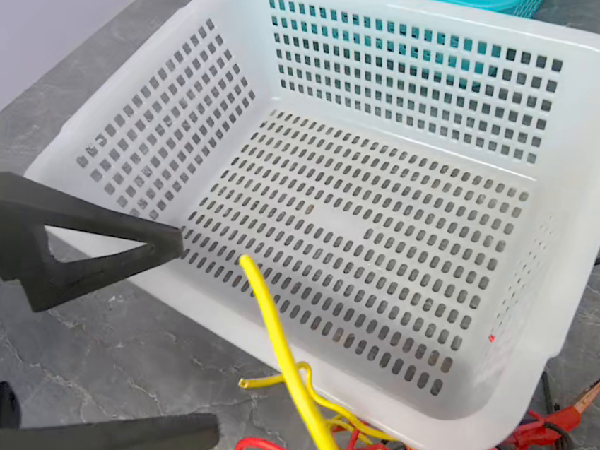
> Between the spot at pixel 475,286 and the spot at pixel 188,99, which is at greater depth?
spot at pixel 188,99
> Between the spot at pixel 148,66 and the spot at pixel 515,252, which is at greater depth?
spot at pixel 148,66
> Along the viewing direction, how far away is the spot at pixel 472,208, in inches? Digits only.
14.3
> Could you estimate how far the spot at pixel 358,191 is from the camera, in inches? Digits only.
16.0
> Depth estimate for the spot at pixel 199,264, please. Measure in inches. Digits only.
15.8
